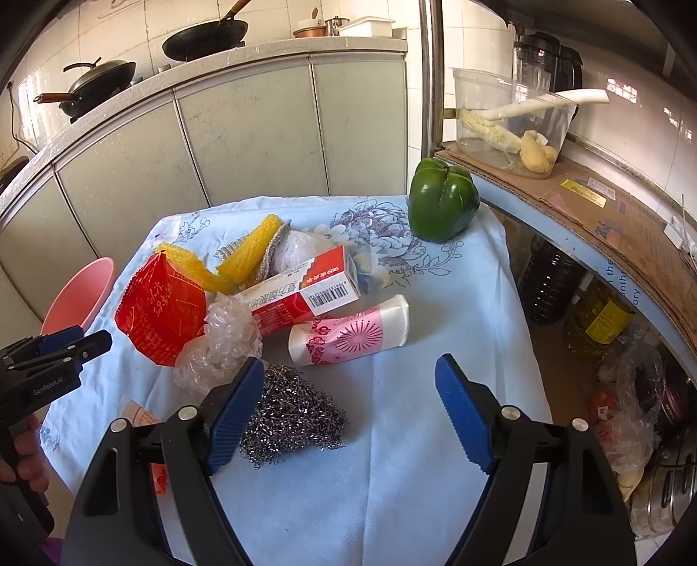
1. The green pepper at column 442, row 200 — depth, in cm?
Around 23.9 centimeters.
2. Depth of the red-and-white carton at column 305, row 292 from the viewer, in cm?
Around 17.6 centimeters.
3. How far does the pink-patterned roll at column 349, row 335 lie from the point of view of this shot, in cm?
Around 17.2 centimeters.
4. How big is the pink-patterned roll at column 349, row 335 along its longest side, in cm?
Around 8.4 centimeters.
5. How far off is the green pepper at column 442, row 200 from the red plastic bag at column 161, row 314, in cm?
Around 26.0 centimeters.
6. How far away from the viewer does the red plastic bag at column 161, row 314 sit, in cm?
Around 15.9 centimeters.
